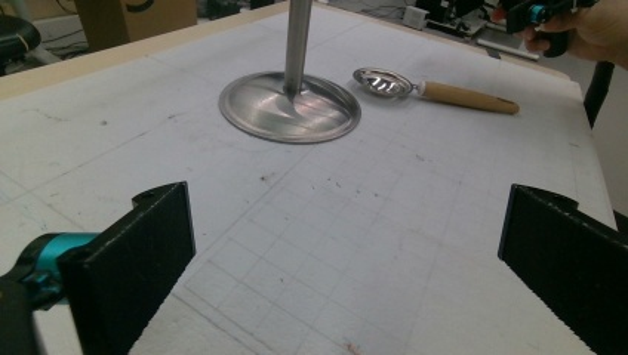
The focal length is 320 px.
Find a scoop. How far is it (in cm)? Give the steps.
Pixel: (384, 83)
Edge pixels: (354, 76), (519, 110)
Size in the image = √((519 − 354)² + (110 − 76)²) = 168 px
Physical size ≈ 20.7 cm
Depth = focal length × physical size ÷ size in the image = 320 × 20.7 ÷ 168 = 39.4 cm
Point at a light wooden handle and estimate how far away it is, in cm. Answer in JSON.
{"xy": [443, 92], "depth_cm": 38.1}
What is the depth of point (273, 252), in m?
0.201
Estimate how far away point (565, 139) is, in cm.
36.5
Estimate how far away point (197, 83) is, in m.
0.352
